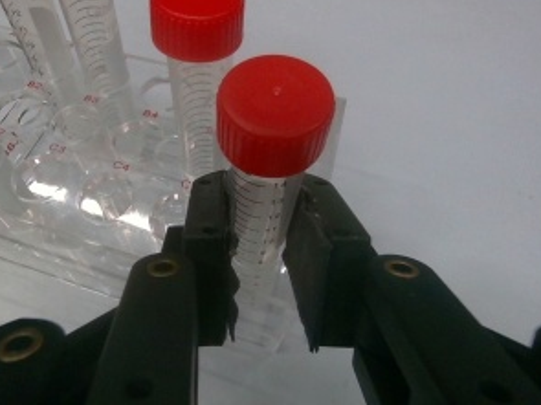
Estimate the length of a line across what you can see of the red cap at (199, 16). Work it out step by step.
Actual size ≈ 2.0 cm
Opposite edges: (151, 16), (242, 16)
Size in pixels = 242 − 151 = 91 px
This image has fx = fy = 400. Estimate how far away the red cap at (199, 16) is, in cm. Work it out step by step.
Distance from the camera = focal length × actual size / size in pixels = 400 × 2.0 / 91 = 8.8 cm
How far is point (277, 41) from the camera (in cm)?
27.1
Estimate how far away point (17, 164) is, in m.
0.134
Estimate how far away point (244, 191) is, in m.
0.076
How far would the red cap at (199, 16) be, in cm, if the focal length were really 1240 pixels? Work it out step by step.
Distance from the camera = focal length × actual size / size in pixels = 1240 × 2.0 / 91 = 27.3 cm
